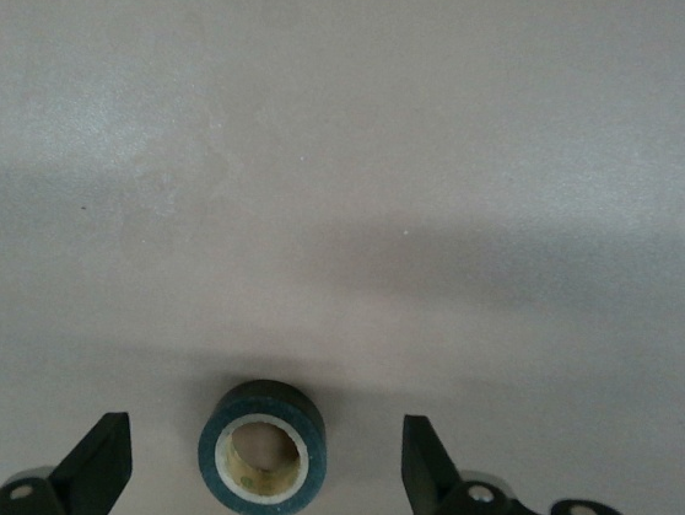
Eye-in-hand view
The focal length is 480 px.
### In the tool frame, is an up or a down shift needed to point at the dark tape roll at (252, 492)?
Down.

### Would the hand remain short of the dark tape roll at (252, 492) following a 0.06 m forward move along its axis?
No.

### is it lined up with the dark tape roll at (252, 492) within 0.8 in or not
No.

